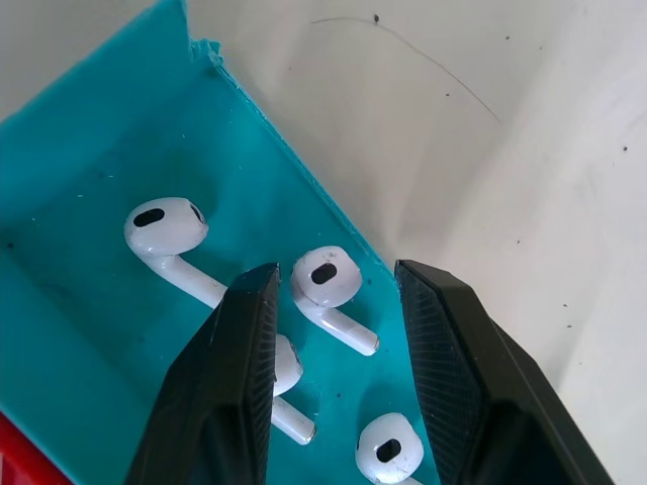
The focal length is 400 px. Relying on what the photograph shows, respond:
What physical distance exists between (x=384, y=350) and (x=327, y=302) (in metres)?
0.028

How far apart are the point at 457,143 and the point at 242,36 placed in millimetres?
70

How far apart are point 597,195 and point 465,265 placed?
51mm

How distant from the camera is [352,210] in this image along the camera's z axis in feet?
0.388

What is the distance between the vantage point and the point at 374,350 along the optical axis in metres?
0.108

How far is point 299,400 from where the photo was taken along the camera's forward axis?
11.4 cm

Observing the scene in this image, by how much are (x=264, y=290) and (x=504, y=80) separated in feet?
0.336

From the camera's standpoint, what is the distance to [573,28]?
0.126 meters

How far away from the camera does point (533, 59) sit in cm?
12.5

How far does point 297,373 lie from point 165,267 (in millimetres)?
43

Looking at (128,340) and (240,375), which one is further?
(128,340)

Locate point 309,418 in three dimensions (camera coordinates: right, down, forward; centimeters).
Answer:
(-0.3, 5.1, 11.4)

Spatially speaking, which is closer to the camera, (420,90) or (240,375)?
(240,375)

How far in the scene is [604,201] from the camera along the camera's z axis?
0.427 ft

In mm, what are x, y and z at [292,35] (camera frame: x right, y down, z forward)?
(-7, -58, 113)

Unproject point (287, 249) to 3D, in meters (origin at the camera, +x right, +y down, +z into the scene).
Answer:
(-0.008, 0.002, 0.109)

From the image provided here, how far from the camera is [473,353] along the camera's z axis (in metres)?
0.063

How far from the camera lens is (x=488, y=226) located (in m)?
0.126

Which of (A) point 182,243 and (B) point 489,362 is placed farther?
(A) point 182,243

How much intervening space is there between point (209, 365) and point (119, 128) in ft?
0.214

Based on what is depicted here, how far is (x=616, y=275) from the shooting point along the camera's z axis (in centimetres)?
13.2

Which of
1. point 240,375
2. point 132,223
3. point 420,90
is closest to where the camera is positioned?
point 240,375

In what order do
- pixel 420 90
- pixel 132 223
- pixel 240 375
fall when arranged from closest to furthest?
1. pixel 240 375
2. pixel 132 223
3. pixel 420 90
